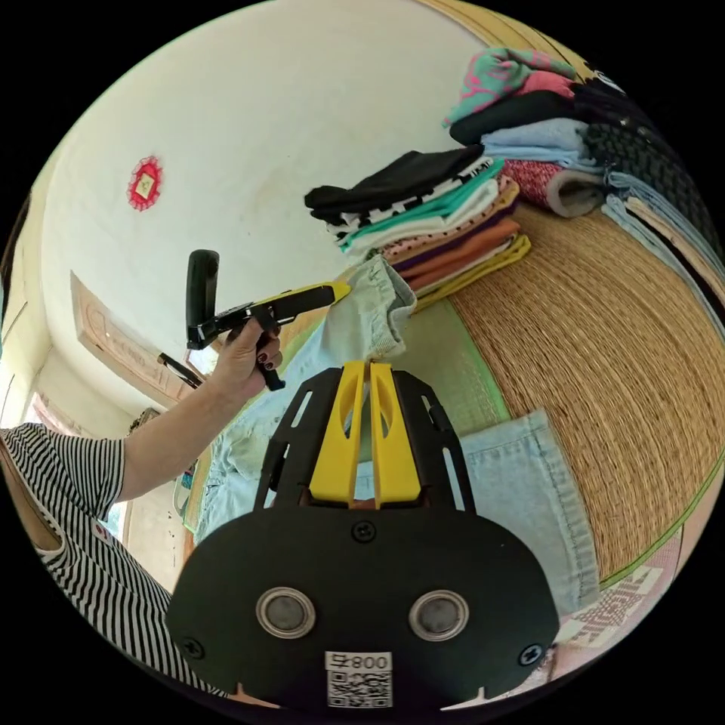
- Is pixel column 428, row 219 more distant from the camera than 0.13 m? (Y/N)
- Y
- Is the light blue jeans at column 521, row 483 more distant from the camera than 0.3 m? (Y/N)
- N
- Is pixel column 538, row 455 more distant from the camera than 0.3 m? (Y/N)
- N
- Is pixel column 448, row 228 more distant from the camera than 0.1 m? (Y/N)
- Y
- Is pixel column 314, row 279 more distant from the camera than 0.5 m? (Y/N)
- Y
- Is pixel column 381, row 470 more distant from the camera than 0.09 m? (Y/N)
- N
